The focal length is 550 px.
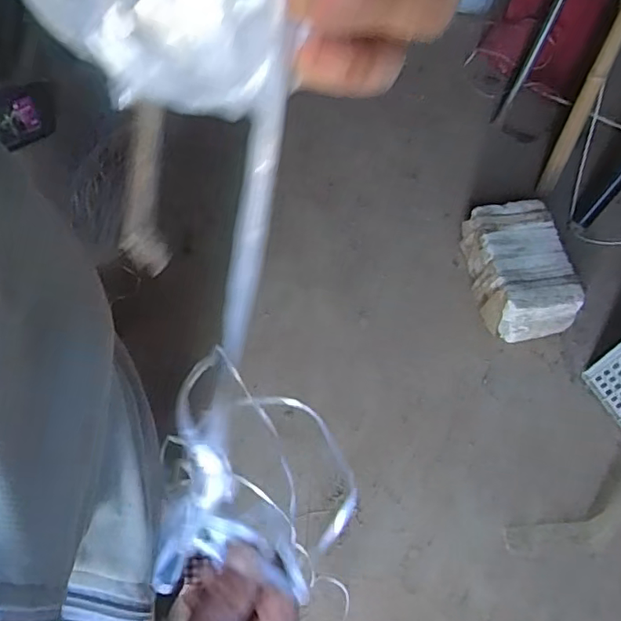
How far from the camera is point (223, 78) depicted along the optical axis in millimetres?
150

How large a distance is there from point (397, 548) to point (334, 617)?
0.703 ft

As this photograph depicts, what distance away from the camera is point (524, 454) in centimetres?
140.7

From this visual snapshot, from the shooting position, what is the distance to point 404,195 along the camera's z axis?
185.9cm

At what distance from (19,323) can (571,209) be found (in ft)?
6.449

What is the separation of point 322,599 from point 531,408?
2.410 feet

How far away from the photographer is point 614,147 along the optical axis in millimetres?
1871

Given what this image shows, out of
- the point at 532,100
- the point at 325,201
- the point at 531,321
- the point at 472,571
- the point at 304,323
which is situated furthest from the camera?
the point at 532,100

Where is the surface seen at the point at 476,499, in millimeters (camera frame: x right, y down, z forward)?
(408, 466, 1355)

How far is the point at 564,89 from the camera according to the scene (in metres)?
2.016

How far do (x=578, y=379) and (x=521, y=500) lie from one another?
41.2cm

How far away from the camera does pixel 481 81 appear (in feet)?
7.326

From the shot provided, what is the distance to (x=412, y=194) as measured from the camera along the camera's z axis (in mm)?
1855

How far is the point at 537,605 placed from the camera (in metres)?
1.259

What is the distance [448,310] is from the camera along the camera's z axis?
1659 mm

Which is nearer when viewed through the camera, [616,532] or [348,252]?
[616,532]

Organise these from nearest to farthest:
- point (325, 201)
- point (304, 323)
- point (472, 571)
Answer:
1. point (472, 571)
2. point (304, 323)
3. point (325, 201)

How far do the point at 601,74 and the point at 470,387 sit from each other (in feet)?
3.794

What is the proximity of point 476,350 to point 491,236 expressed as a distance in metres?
0.330

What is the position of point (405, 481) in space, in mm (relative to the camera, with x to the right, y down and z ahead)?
(237, 427, 1372)

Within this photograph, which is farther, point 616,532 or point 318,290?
point 318,290

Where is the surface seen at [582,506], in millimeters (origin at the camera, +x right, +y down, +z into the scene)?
(668, 481, 1353)

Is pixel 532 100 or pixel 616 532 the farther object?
pixel 532 100
